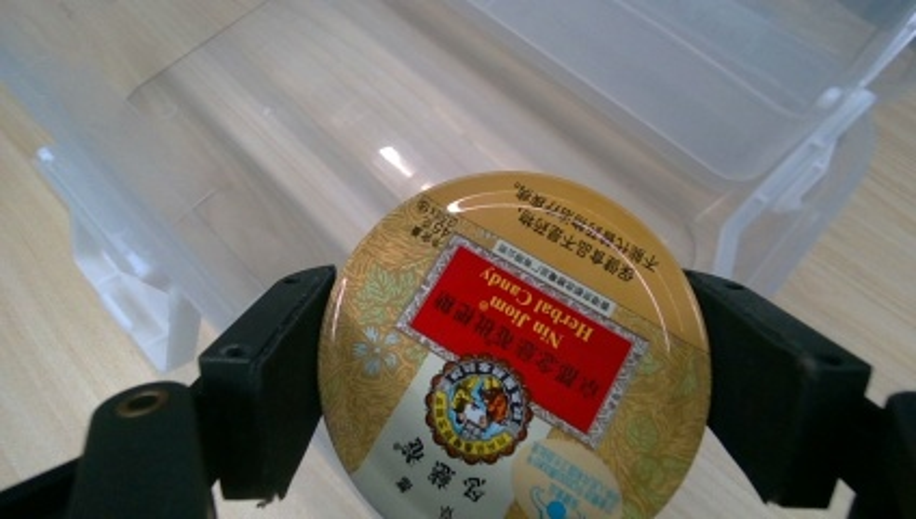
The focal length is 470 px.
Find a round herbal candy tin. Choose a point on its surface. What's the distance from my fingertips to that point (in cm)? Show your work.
Where the fingertips would meet: pixel (494, 295), depth ≈ 11.2 cm
Round herbal candy tin: pixel (513, 353), depth ≈ 7.9 cm
Forward = object depth - fingertip depth = 7.9 - 11.2 = -3.3 cm
Right of the fingertips ≈ 0.1 cm
Down from the fingertips ≈ 0.7 cm
Straight-line distance = √(forward² + right² + down²) = √((-3.3)² + 0.1² + 0.7²) = 3.4 cm
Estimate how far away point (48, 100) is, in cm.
15.6
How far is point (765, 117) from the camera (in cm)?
26.6
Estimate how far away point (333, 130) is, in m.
0.266
